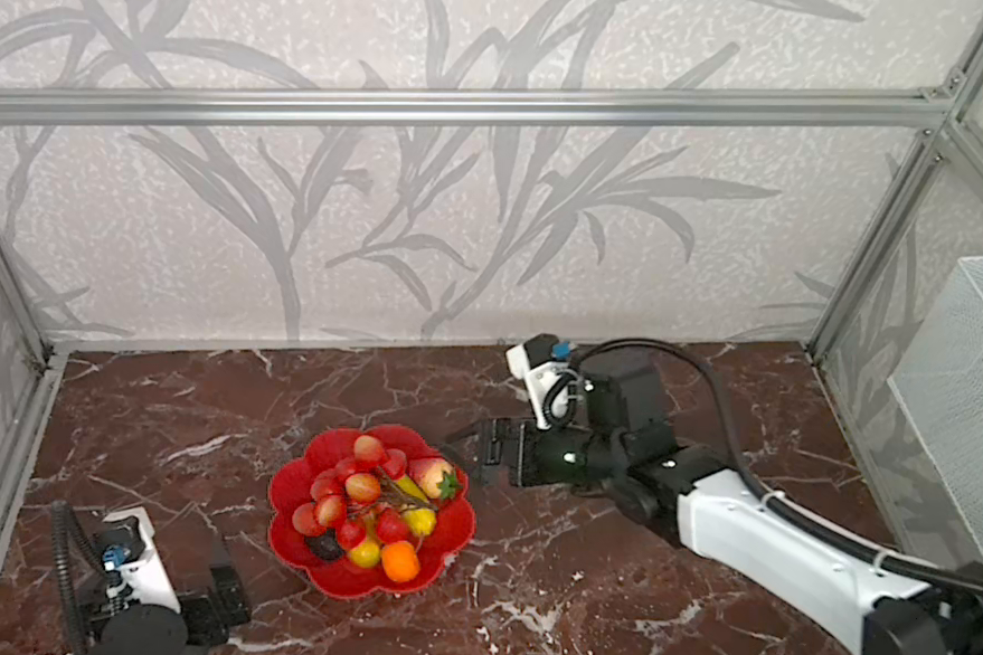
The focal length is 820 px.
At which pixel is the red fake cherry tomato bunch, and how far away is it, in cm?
(350, 502), 95.5 cm
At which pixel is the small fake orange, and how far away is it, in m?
(399, 559), 0.957 m
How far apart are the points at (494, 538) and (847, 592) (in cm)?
54.7
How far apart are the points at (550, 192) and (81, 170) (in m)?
0.607
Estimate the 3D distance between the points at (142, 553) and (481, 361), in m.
0.694
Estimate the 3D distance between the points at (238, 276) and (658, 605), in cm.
71.4
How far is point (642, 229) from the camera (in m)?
1.132
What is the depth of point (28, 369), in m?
1.255
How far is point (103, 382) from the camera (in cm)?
120.1
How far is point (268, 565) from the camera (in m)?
1.004
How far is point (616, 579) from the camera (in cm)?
99.3
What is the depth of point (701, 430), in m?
1.148
